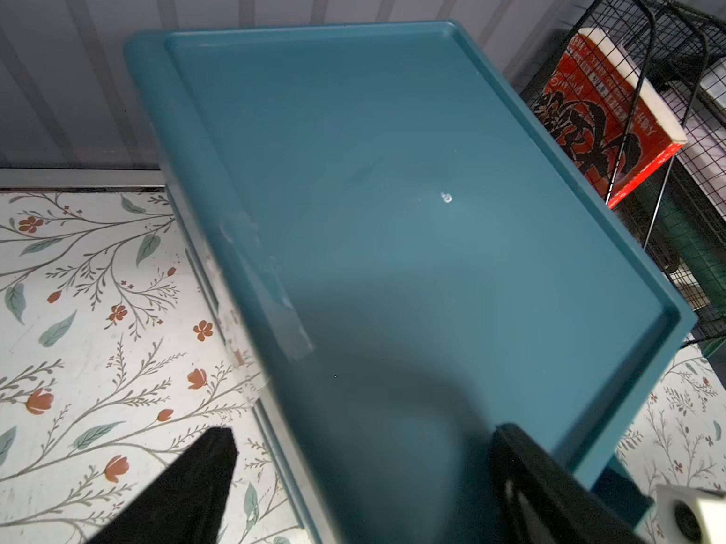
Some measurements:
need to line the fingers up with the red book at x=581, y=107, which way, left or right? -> right
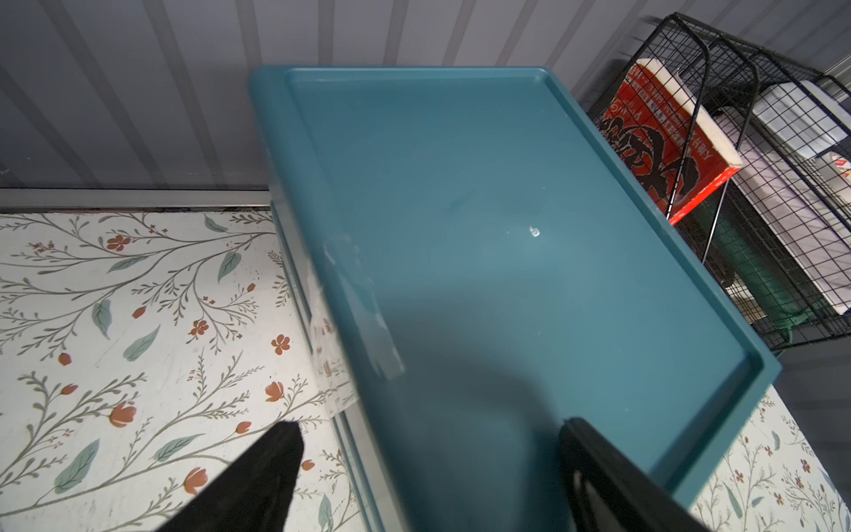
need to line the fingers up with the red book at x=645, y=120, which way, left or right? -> right
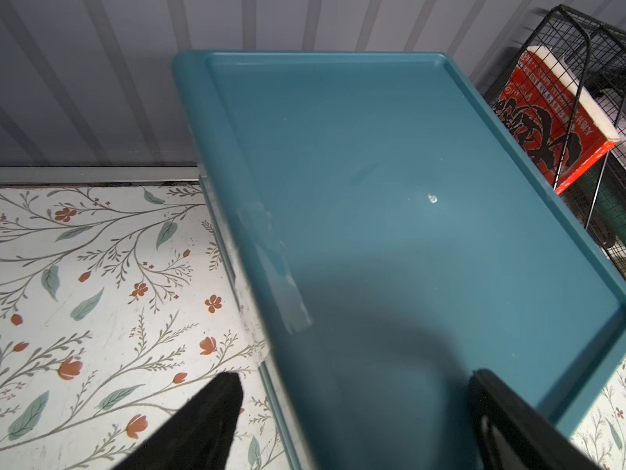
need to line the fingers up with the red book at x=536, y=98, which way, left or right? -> right
